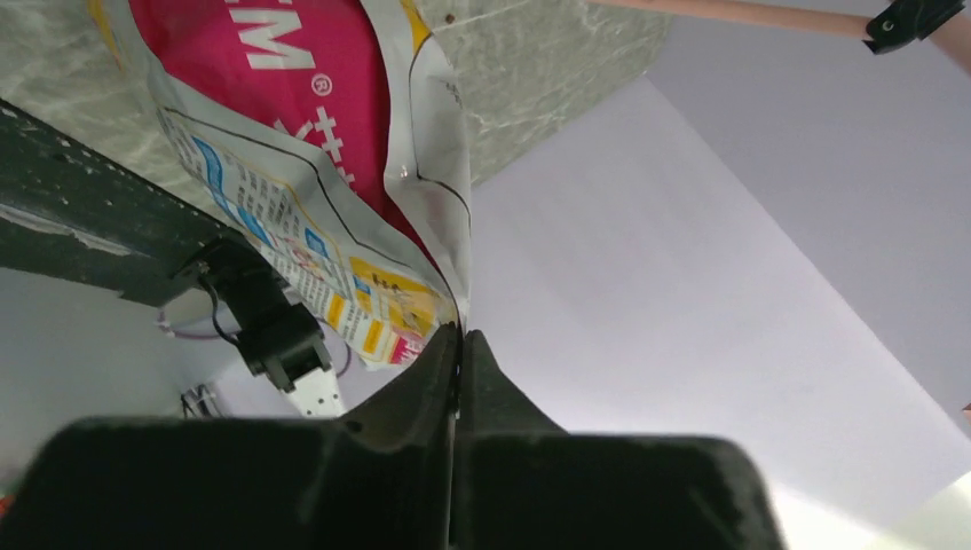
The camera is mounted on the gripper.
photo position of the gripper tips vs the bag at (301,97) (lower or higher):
lower
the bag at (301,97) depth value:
15.3 centimeters
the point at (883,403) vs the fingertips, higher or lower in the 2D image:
lower
